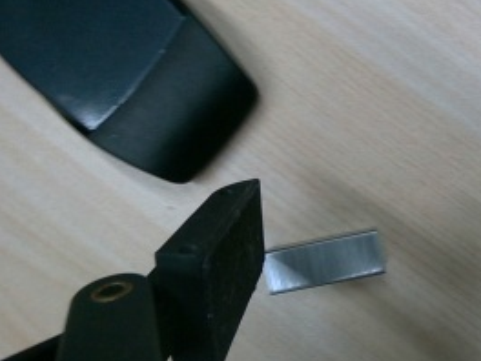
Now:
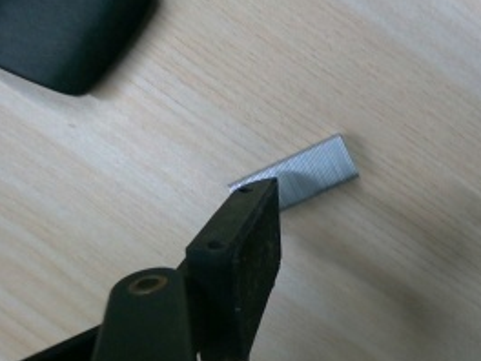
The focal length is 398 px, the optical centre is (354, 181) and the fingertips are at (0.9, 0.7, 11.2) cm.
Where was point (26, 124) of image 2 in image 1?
[129, 206]
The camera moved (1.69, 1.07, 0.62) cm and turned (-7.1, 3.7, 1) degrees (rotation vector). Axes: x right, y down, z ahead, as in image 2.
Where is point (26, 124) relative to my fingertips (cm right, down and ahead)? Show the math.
Match in image 1: (129, 206)
Lens distortion: small
Without the rotation = (129, 206) rotated by (7.1, -3.7, -1) degrees = (94, 161)
Parallax in x = 94 - 26 = 68 px
Pixels from centre = 94 - 354 = -260 px
Depth = (focal length * move right - pixels from centre * move ahead) / parallax = (398 * 1.69 - (-260) * 0.62) / 68 = (672.62 - (-161.2)) / 68 = 833.82 / 68 = 12.3 cm
Right of the camera ≈ -10.3 cm
Down from the camera ≈ -1.8 cm
Offset = (right, down, depth) - fingertips = (-10.3, -1.8, 12.3) - (0.9, 0.7, 11.2) = (-11.2, -2.5, 1.1) cm
Between the fingers? no
